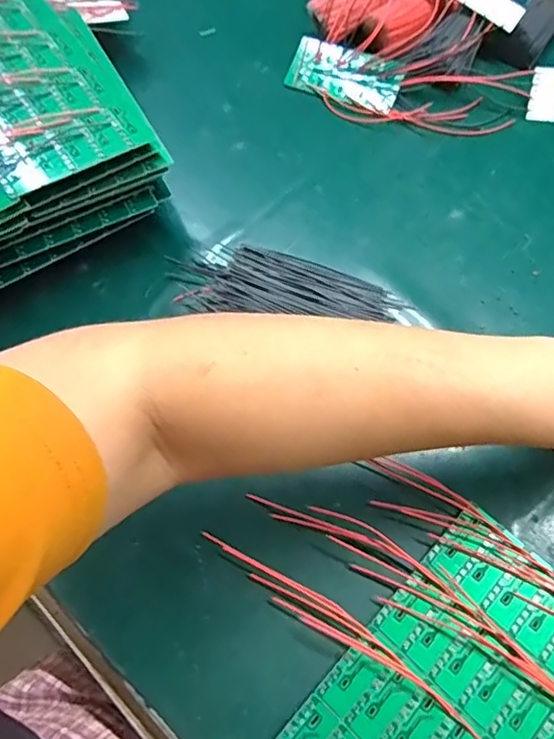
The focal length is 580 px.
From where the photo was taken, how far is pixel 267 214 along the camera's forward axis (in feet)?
1.546

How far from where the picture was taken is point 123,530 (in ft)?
1.182

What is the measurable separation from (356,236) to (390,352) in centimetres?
22.2

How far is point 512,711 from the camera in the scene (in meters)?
0.297

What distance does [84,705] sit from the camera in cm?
40.2

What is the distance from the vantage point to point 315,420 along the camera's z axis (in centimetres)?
24.4

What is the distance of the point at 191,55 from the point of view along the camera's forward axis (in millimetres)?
557

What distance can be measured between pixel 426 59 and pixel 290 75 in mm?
120

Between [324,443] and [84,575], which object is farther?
[84,575]

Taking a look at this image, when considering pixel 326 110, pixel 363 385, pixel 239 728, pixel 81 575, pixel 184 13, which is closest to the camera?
pixel 363 385

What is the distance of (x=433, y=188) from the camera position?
1.520ft

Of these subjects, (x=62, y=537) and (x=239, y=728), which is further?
(x=239, y=728)

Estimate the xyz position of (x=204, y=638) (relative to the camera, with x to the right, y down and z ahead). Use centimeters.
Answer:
(-4.2, 15.7, 33.5)

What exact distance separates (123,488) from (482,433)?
0.517 ft

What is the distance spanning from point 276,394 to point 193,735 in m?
0.209

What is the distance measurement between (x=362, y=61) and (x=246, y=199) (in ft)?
0.549

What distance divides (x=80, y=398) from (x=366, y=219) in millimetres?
308

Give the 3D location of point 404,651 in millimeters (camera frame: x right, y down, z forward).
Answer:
(72, 159, 316)

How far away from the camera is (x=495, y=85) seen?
490 mm

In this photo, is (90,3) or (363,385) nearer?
(363,385)

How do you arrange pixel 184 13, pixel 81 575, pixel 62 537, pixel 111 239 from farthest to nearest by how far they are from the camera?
pixel 184 13, pixel 111 239, pixel 81 575, pixel 62 537

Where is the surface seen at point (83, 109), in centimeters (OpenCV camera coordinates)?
(-12.9, -17.4, 40.8)

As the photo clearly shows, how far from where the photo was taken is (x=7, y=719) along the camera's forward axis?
1.379ft
